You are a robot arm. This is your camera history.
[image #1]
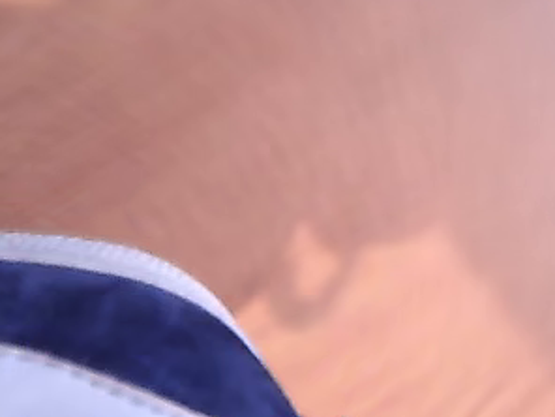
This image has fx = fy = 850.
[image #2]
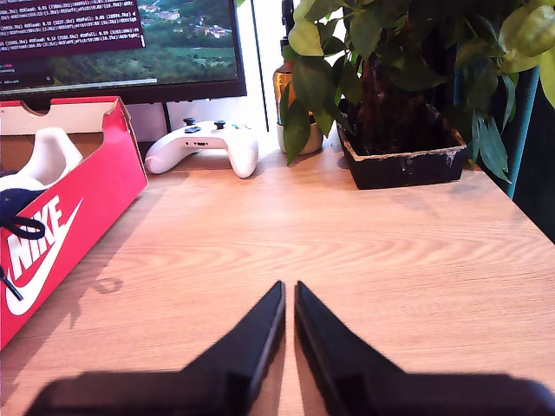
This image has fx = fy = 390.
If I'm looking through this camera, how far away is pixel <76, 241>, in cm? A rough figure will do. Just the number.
36
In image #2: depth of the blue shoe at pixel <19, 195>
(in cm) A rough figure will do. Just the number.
31
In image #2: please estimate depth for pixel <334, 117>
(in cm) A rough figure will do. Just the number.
46
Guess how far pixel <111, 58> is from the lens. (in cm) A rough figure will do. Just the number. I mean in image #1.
22
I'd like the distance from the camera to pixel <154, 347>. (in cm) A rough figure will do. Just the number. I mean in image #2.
29
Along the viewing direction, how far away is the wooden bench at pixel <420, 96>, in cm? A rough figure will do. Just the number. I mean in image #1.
25
